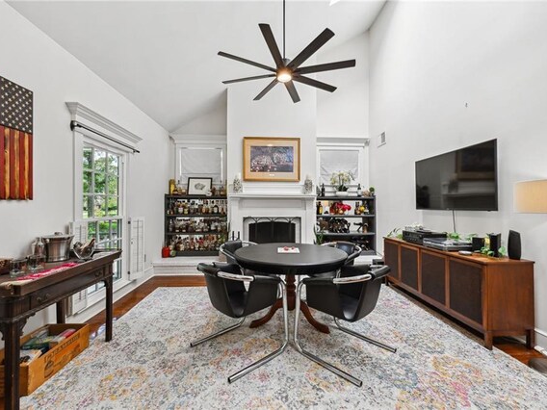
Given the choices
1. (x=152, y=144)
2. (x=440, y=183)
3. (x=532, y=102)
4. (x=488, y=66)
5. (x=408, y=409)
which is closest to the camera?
(x=408, y=409)

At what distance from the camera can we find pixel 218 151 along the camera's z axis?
5264 millimetres

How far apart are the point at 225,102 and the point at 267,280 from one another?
4.24 m

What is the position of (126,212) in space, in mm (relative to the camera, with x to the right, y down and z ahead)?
(-2012, 99, 3506)

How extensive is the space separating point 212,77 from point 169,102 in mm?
783

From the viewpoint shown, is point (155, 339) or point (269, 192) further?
point (269, 192)

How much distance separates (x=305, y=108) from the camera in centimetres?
478

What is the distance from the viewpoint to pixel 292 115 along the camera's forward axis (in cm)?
477

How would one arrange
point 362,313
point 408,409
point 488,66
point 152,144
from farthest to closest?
point 152,144 → point 488,66 → point 362,313 → point 408,409

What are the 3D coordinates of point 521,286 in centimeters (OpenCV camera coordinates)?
(205, 67, 216)

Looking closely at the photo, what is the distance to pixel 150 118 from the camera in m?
4.24

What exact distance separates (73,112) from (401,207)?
14.8ft

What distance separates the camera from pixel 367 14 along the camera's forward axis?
16.2 feet

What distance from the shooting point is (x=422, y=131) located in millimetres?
3717

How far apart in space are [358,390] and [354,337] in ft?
2.25

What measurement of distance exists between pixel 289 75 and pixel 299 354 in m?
2.38

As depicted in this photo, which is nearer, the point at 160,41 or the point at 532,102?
the point at 532,102

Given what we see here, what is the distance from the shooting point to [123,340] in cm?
222

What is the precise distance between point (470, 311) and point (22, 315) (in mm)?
3237

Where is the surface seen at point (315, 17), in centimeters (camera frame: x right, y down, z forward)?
(65, -293, 404)

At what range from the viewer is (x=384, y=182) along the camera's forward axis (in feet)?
15.7

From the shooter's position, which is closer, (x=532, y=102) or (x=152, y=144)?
(x=532, y=102)

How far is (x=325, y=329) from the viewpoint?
7.70 feet
